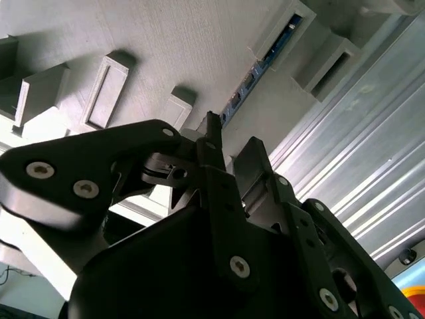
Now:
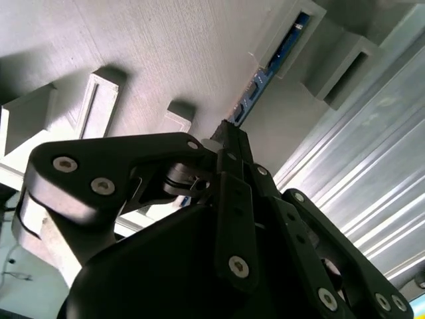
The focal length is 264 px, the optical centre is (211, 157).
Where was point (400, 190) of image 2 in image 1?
[383, 171]
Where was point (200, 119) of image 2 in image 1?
[200, 105]
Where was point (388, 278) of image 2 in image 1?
[376, 257]
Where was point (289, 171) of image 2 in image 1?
[281, 155]
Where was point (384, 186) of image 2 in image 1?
[368, 168]
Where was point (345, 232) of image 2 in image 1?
[334, 213]
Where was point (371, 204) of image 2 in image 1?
[357, 185]
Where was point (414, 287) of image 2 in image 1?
[398, 264]
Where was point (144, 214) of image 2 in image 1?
[148, 197]
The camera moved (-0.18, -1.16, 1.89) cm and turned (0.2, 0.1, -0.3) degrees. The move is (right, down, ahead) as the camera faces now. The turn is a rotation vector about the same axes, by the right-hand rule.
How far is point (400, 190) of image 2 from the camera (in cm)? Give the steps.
In image 1: (383, 171)
Lens distortion: small
With the camera's turn undone = (383, 171) rotated by (-0.2, -0.1, 0.3) degrees = (382, 173)
Parallax in x = 382 - 400 = -18 px
Pixels from centre = 382 - 211 = 171 px
Depth = (focal length × move right - pixels from centre × move ahead) / parallax = (264 × (-0.18) - 171 × 1.89) / (-18) = (-47.52 - 323.19) / (-18) = -370.71 / (-18) = 20.6 cm
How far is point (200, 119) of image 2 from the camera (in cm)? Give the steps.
In image 1: (200, 105)
Lens distortion: small
With the camera's turn undone = (200, 105) rotated by (-0.2, -0.1, 0.3) degrees = (200, 106)
Parallax in y = 106 - 119 = -13 px
Pixels from centre = 106 - 157 = -51 px
Depth = (focal length × move down - pixels from centre × move ahead) / parallax = (264 × (-1.16) - (-51) × 1.89) / (-13) = (-306.24 - (-96.39)) / (-13) = -209.85 / (-13) = 16.1 cm
